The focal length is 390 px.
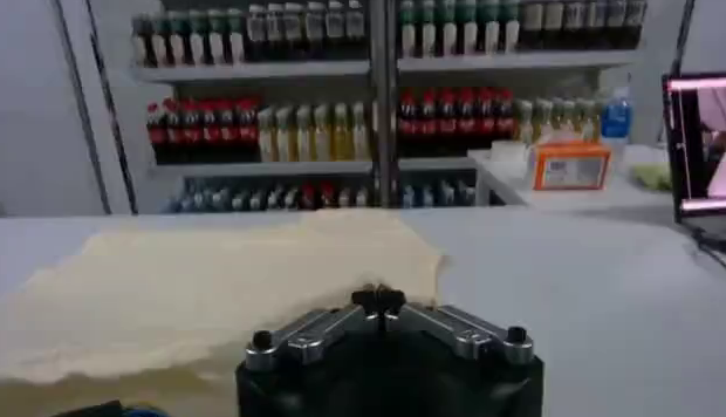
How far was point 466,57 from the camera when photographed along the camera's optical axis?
1.38 m

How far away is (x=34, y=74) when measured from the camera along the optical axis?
6.680 feet

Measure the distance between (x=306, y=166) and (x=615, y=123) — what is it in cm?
99.2

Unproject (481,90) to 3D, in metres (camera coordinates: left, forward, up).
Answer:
(-0.476, 1.553, 0.470)

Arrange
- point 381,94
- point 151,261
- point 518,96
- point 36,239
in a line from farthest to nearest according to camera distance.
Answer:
point 518,96 → point 381,94 → point 36,239 → point 151,261

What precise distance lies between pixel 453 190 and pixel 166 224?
3.545 feet

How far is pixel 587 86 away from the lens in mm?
1677

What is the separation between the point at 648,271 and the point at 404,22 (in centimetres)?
117.4

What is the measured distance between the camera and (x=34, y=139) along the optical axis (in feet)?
7.02

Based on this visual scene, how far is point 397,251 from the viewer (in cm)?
56.7

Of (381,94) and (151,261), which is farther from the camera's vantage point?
(381,94)

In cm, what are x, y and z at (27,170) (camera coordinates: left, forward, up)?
(189.7, 219.7, 21.4)

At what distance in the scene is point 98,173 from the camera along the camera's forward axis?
2177 mm

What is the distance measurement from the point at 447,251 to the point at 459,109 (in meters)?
0.99

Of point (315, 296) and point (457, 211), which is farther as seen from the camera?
point (457, 211)

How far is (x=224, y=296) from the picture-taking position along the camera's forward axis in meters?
0.46

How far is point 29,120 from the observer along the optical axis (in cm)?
211.0

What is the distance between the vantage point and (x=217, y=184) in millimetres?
1747

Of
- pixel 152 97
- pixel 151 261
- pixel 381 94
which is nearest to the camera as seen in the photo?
pixel 151 261

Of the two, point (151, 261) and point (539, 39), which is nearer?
point (151, 261)

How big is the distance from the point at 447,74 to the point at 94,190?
2034mm

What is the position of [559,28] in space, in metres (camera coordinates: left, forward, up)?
(-0.692, 1.360, 0.633)

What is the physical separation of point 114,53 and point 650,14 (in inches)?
88.87
